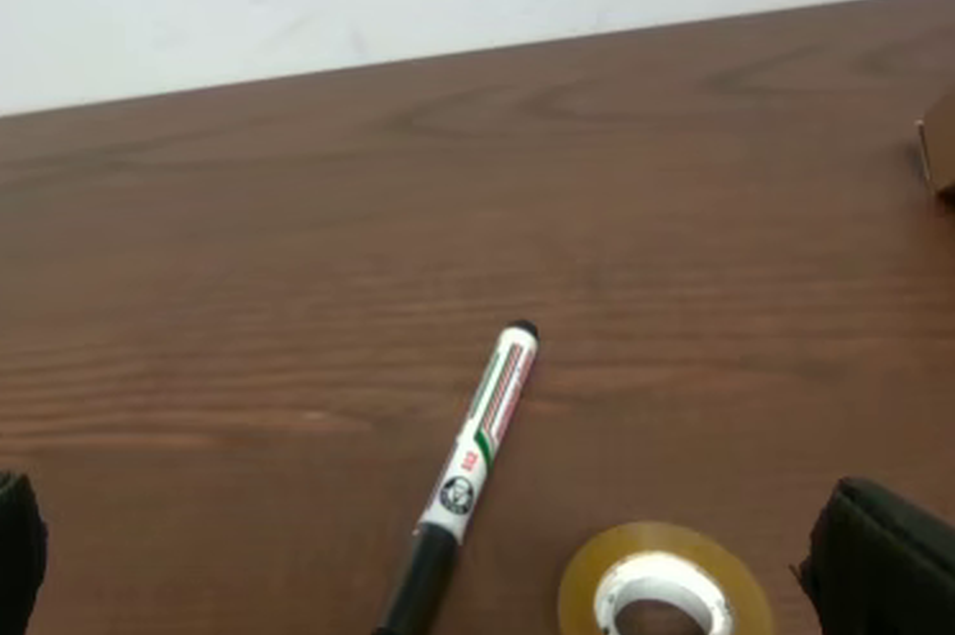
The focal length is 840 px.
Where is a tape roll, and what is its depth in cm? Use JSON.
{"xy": [643, 562], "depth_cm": 23.3}
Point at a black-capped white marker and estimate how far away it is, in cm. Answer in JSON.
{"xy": [439, 536], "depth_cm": 25.7}
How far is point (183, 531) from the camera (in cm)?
29.0
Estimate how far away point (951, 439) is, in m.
0.28
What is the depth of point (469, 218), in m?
0.43
